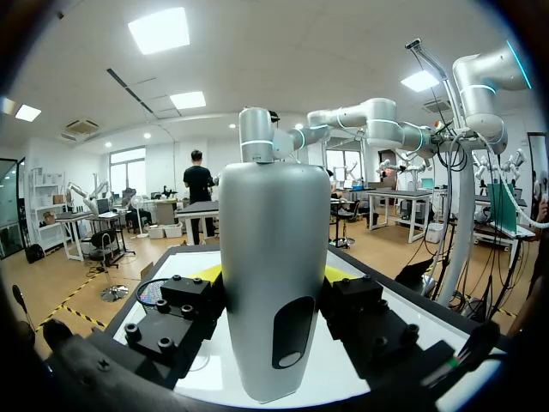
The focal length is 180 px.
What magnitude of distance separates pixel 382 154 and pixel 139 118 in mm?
7058

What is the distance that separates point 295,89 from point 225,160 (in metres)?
3.028

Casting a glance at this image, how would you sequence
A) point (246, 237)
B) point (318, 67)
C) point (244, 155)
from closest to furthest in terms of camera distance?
1. point (246, 237)
2. point (244, 155)
3. point (318, 67)

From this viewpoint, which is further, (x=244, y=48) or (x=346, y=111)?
(x=244, y=48)

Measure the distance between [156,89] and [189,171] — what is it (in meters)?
1.527

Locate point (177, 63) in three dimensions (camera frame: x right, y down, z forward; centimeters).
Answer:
(-123.5, -175.9, 158.9)

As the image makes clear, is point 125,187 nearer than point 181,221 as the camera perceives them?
No

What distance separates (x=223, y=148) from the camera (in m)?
5.042

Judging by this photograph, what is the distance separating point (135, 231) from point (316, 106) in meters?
5.385

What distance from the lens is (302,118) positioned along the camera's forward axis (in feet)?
13.764

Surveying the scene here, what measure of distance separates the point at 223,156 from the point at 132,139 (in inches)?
112.99

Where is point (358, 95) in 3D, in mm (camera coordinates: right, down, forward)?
(1676, -2066, 2857)

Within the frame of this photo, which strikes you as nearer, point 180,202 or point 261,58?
point 261,58

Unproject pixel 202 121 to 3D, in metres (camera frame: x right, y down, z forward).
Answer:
(-1.656, -1.842, 3.716)

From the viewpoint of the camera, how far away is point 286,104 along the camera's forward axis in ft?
11.295

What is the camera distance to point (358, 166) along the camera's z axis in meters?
5.194

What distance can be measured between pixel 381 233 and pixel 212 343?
133.24 inches

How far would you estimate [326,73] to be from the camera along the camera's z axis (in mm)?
2203

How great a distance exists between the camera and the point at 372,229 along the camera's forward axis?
320.7cm

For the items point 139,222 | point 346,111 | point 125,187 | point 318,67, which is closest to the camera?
point 346,111

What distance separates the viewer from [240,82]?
2.442m

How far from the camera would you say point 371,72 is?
1.965 metres

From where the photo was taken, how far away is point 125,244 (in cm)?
273.3
